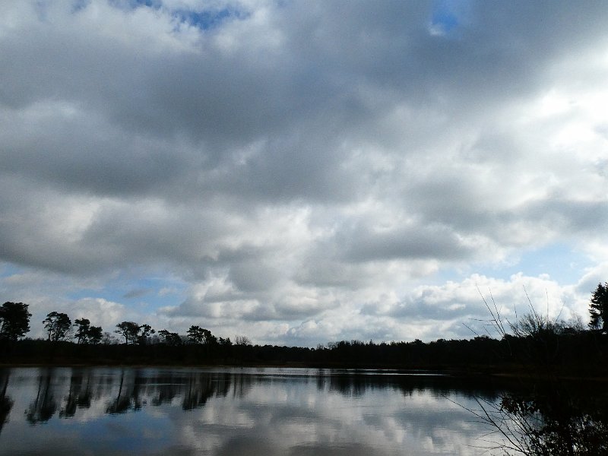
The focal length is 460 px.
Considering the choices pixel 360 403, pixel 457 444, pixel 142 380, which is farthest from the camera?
pixel 142 380

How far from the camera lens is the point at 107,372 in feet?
237

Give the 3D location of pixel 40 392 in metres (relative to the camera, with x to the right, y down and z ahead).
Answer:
(-19.71, 12.31, 34.06)

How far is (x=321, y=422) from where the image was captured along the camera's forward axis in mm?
24859

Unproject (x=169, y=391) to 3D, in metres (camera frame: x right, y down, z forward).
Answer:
(-11.56, 14.05, 39.22)

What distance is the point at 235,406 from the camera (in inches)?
1187

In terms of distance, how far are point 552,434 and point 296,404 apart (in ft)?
87.7

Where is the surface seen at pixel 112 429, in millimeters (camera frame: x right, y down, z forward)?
(-8708, 9157, 20656)

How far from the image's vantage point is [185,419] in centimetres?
2372

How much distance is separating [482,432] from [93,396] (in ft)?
86.8

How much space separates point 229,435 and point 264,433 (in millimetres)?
1792

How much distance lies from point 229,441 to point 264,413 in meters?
9.33

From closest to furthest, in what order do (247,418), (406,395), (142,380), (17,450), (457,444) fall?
(17,450), (457,444), (247,418), (406,395), (142,380)

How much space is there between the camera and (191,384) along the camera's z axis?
4847 cm

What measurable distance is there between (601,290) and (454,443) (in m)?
48.1

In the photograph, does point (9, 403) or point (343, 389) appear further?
point (343, 389)

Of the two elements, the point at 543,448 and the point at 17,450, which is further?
the point at 17,450

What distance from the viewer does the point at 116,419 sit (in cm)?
2348

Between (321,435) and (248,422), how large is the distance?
194 inches

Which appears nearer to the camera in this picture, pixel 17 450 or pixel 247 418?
pixel 17 450

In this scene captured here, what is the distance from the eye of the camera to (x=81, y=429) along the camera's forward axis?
2041cm

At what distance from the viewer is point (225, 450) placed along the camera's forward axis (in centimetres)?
1705

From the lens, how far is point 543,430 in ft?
22.9
